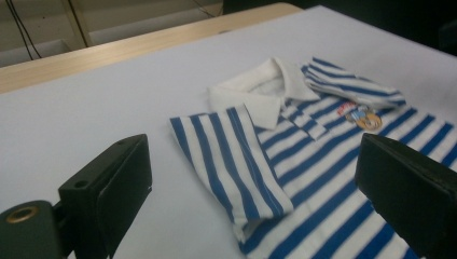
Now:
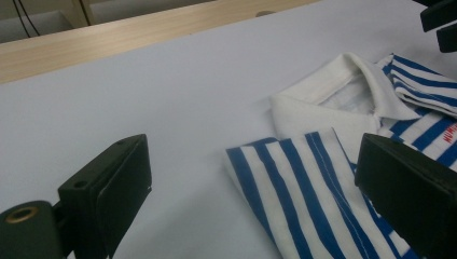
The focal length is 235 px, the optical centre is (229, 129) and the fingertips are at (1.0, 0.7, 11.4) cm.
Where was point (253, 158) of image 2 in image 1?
[187, 122]
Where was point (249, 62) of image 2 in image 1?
[201, 65]
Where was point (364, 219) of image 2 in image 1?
[258, 158]
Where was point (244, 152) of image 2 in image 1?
[181, 119]
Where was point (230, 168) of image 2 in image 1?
[170, 129]
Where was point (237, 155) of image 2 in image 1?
[176, 121]
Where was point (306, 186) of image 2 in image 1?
[222, 139]
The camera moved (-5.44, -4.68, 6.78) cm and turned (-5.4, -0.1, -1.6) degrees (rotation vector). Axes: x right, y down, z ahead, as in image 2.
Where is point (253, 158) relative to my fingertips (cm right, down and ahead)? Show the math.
In image 1: (187, 122)
Lens distortion: small
Without the rotation = (187, 122) rotated by (5.4, 0.1, 1.6) degrees = (188, 99)
Parallax in x = 188 − 253 = -65 px
Pixels from centre = 188 − 229 = -41 px
Depth = (focal length × move right − pixels from centre × move ahead) ÷ parallax = (235 × (-5.44) − (-41) × 6.78) ÷ (-65) = (-1278.4 − (-277.98)) ÷ (-65) = -1000.42 ÷ (-65) = 15.4 cm
Right of the camera = (x − centre x) × depth ÷ focal length = (253 − 229) × 15.4 ÷ 235 = 1.6 cm
Down from the camera = (y − centre y) × depth ÷ focal length = (158 − 129) × 15.4 ÷ 235 = 1.9 cm
From the fingertips = (right, down, depth) − fingertips = (1.6, 1.9, 15.4) − (1.0, 0.7, 11.4) = (0.6, 1.2, 4.0) cm
Between the fingers? no
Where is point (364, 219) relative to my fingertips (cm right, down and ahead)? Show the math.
In image 1: (258, 158)
Lens distortion: small
Without the rotation = (258, 158) rotated by (5.4, 0.1, 1.6) degrees = (258, 137)
Parallax in x = 258 − 364 = -106 px
Pixels from centre = 258 − 229 = 29 px
Depth = (focal length × move right − pixels from centre × move ahead) ÷ parallax = (235 × (-5.44) − 29 × 6.78) ÷ (-106) = (-1278.4 − 196.62) ÷ (-106) = -1475.02 ÷ (-106) = 13.9 cm
Right of the camera ≈ 8.1 cm
Down from the camera ≈ 5.4 cm
From the fingertips = (right, down, depth) − fingertips = (8.1, 5.4, 13.9) − (1.0, 0.7, 11.4) = (7.1, 4.7, 2.5) cm
Between the fingers? no
